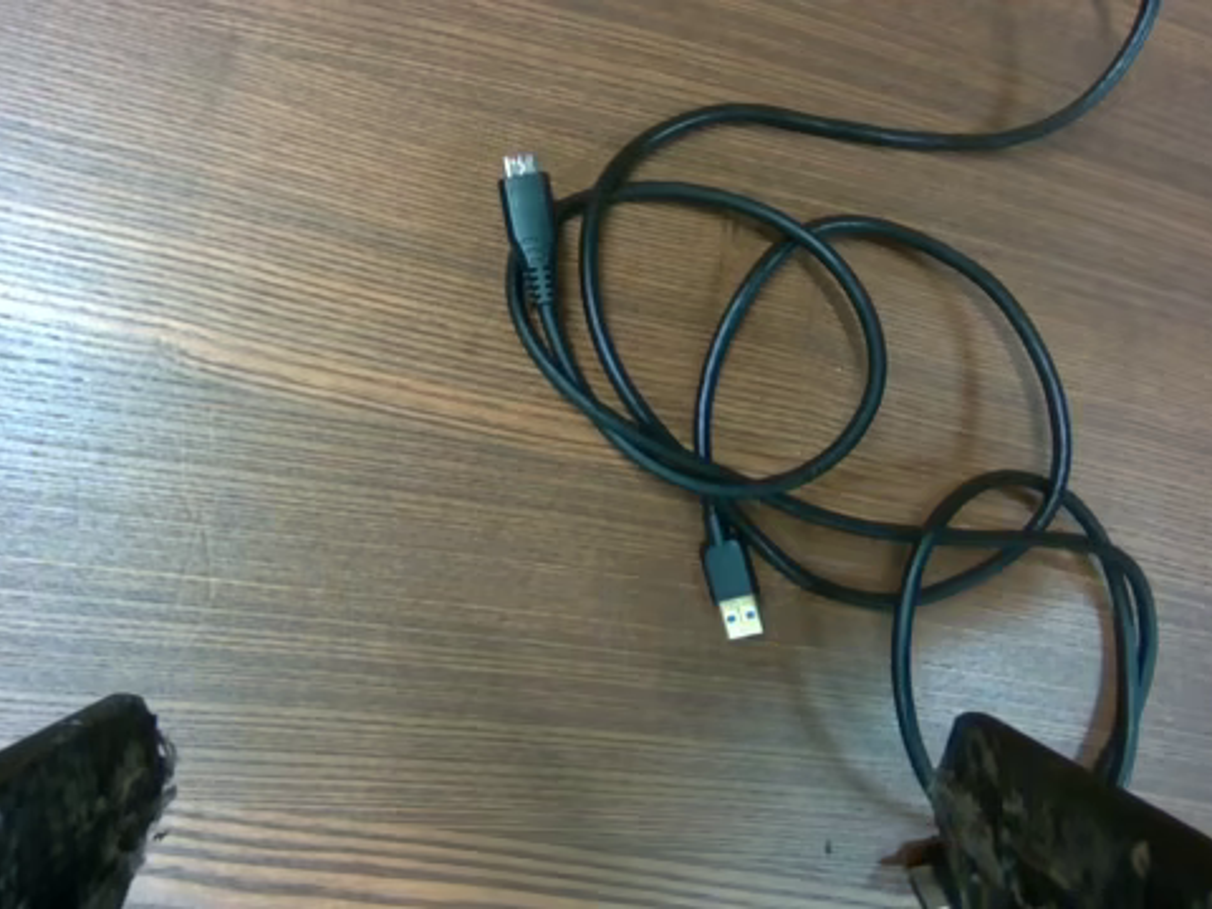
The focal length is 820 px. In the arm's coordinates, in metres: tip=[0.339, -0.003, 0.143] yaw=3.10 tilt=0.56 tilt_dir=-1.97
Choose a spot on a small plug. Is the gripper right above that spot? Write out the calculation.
Small plug: pixel (728, 571)
Going straight down, the gripper lands at: (445, 598)
Gap right in the image: about 0.088 m
Gap up in the image: about 0.008 m
Image right, in the arm's axes = (cos(yaw), sin(yaw)) = (cos(3.10), sin(3.10)) = (-0.999, 0.042)
Image up, in the arm's axes = (-sin(yaw), cos(yaw)) = (-0.042, -0.999)
Move = gap right * image right + gap up * image up = 0.088 * (-0.999, 0.042) + 0.008 * (-0.042, -0.999) = (-0.088, -0.004) m
Goal = tip + move = (0.339, -0.003) + (-0.088, -0.004) = (0.251, -0.007) m
Distance to move = sqrt((-0.088)^2 + (-0.004)^2) = 0.088 m
Lined up (within 0.02 m)? 0.088 >= 0.02, so no
